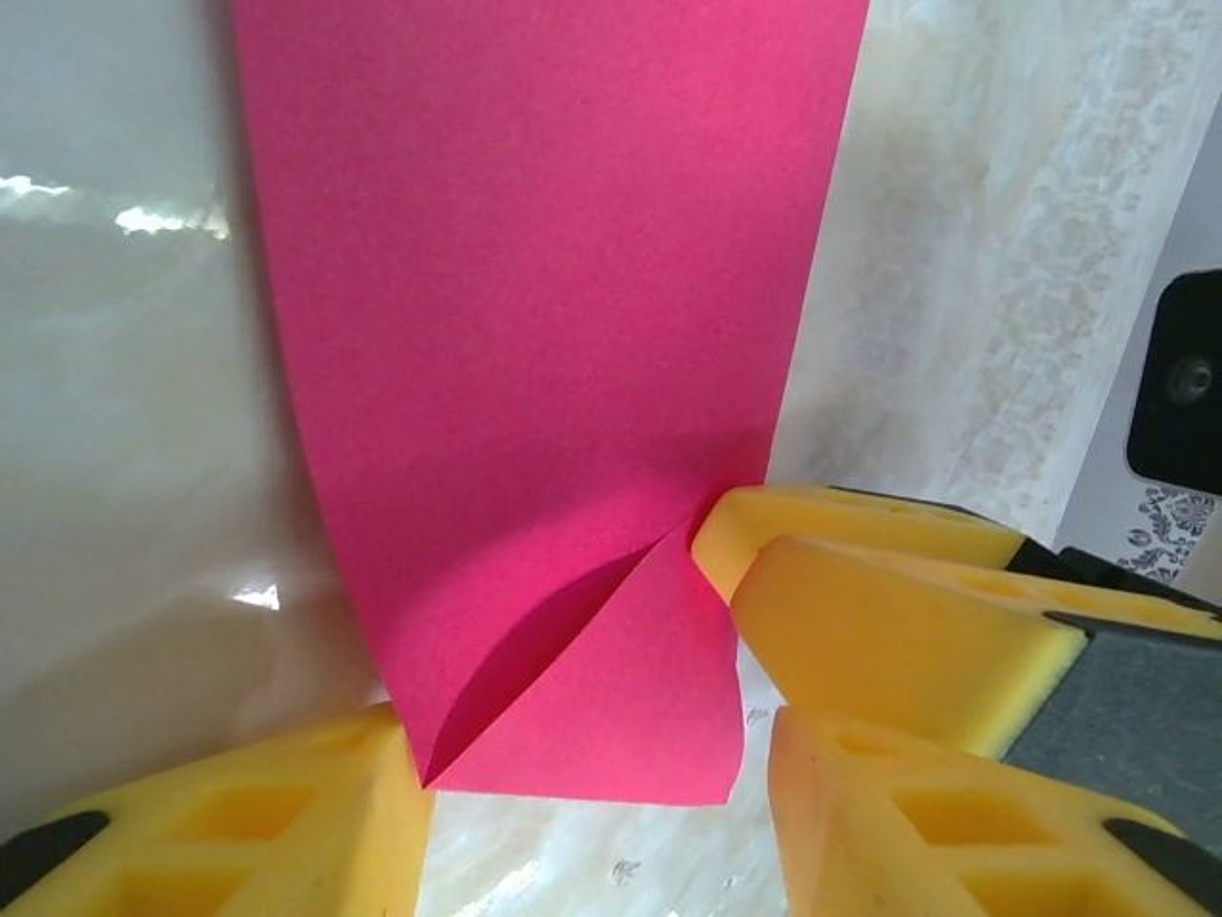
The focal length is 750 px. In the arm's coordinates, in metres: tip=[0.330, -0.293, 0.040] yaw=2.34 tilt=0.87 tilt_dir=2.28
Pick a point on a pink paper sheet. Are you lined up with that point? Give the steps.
Pink paper sheet: at (541, 211)
Going straight down, the gripper lands at: (495, 664)
Offset right in the image ≈ 0.014 m
Offset up in the image ≈ 0.059 m
Image right, in the arm's axes = (cos(yaw), sin(yaw)) = (cos(2.34), sin(2.34)) = (-0.696, 0.718)
Image up, in the arm's axes = (-sin(yaw), cos(yaw)) = (-0.718, -0.696)
Move = offset right * image right + offset up * image up = 0.014 * (-0.696, 0.718) + 0.059 * (-0.718, -0.696) = (-0.052, -0.031) m
New position = tip + move = (0.330, -0.293) + (-0.052, -0.031) = (0.278, -0.324) m
Length of the move = sqrt((-0.052)^2 + (-0.031)^2) = 0.061 m
Lined up (within 0.02 m)? 0.061 >= 0.02, so no
